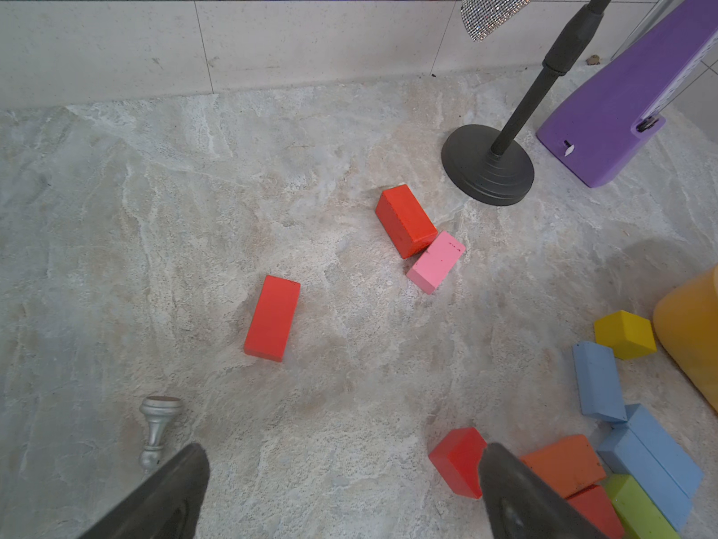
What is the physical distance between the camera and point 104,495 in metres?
0.169

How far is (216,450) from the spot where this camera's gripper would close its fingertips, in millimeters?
144

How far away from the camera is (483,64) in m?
0.501

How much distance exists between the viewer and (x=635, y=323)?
0.273 meters

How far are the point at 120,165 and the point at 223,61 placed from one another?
16.3 cm

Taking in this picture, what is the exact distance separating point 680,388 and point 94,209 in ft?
1.780

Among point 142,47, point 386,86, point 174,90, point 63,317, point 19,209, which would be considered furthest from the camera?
point 386,86

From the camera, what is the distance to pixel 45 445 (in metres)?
0.174

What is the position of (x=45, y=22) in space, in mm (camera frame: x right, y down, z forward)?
(-278, -206, 264)

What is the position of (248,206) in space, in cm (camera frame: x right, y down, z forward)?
(-10.4, -5.5, 28.1)

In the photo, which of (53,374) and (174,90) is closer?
(53,374)

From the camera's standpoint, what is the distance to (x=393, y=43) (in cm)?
41.6

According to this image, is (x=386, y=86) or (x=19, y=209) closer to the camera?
(x=19, y=209)

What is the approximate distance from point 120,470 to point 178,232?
165mm

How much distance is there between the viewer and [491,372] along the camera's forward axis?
0.254m

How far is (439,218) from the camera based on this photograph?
0.322 metres

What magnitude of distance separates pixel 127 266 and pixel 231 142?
0.154m

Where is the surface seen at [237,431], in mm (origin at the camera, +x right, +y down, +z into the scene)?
(-82, 103, 198)

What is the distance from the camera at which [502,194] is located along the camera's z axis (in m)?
0.339

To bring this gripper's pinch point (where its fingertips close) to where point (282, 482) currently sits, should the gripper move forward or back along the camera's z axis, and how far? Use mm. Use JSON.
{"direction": "forward", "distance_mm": 97}

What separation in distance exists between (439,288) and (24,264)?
13.13 inches

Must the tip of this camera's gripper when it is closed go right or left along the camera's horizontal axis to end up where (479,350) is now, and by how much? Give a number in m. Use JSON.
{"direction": "right", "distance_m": 0.107}

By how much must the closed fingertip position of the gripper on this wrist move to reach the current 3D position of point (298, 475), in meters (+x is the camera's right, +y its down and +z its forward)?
(-0.036, 0.074, 0.100)

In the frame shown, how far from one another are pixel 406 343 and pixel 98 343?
22.9cm

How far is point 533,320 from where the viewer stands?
0.939 ft

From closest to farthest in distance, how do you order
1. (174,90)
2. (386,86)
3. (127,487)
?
(127,487) → (174,90) → (386,86)
